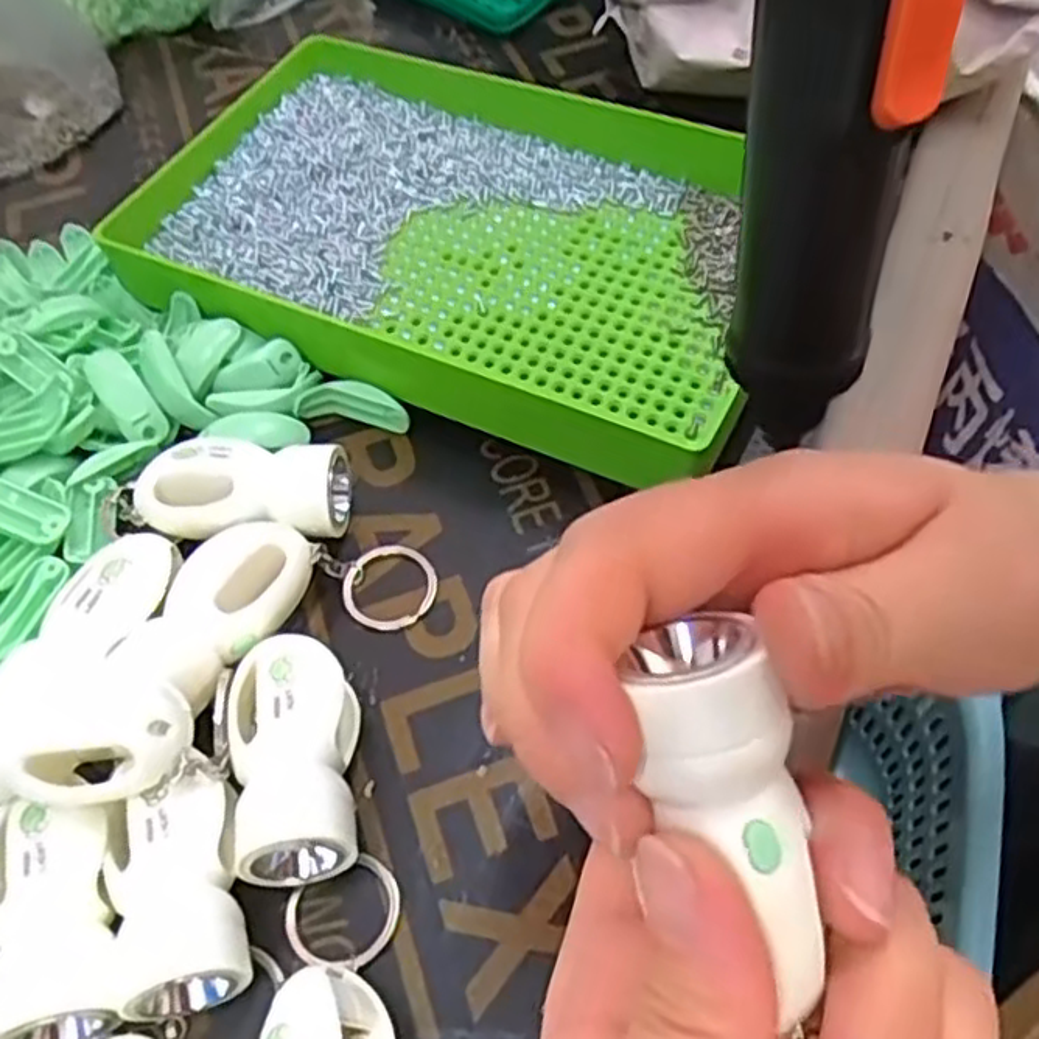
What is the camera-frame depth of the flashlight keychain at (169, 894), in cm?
23.4
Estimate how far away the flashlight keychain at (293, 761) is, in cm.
25.3
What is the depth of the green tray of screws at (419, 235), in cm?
35.7
